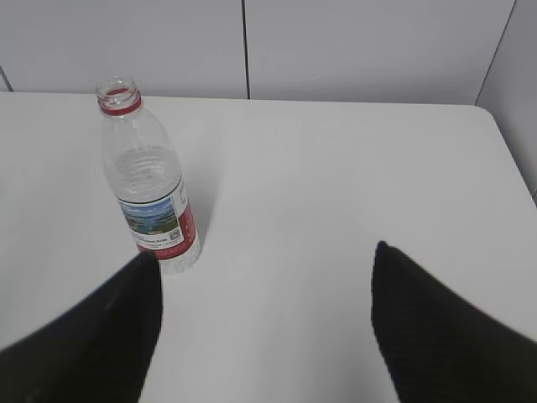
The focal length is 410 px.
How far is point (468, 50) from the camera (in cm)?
64.0
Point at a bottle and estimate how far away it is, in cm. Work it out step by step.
Pixel: (148, 180)
Edges: (112, 190), (178, 160)
Apparent span = √((178 - 112)² + (190 - 160)²) = 72 px
Actual span ≈ 6.1 cm
Depth = focal length · actual span / apparent span = 410 · 6.1 / 72 = 34.7 cm
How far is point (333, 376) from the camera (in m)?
0.375
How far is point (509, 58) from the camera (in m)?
0.606
